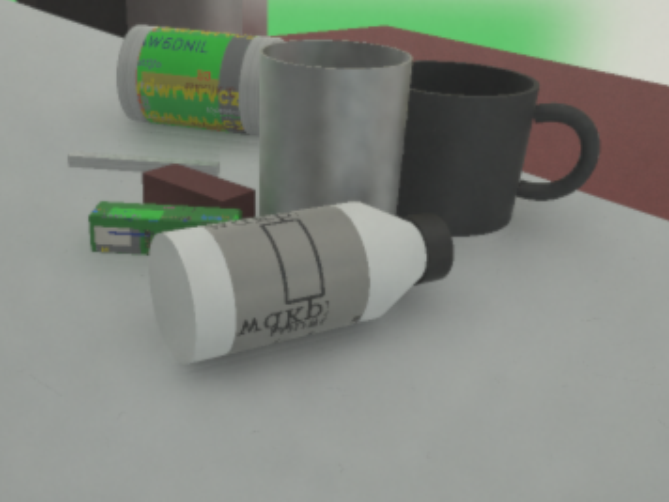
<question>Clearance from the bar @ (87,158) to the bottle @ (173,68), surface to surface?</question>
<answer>approx. 6.2 centimeters</answer>
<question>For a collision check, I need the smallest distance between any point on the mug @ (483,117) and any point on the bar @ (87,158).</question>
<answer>approx. 9.5 centimeters</answer>
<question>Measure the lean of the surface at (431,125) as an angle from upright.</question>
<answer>approx. 2 degrees</answer>
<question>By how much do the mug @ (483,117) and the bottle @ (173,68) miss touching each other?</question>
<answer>approx. 8.0 centimeters</answer>
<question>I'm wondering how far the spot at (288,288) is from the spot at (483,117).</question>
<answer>approx. 16.2 centimeters</answer>
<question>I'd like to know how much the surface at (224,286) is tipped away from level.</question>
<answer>approx. 60 degrees</answer>
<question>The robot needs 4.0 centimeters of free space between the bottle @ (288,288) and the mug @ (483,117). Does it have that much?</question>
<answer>yes</answer>
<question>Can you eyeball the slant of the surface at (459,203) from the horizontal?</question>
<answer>approx. 86 degrees</answer>
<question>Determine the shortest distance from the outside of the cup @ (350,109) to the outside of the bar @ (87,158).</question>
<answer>approx. 9.0 centimeters</answer>
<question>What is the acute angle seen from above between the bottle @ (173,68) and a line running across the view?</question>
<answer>approx. 14 degrees</answer>
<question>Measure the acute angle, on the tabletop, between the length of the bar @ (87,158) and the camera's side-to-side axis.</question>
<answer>approx. 4 degrees</answer>
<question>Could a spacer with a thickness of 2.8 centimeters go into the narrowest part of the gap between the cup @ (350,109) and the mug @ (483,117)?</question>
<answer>no</answer>
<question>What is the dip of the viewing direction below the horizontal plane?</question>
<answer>approx. 24 degrees</answer>
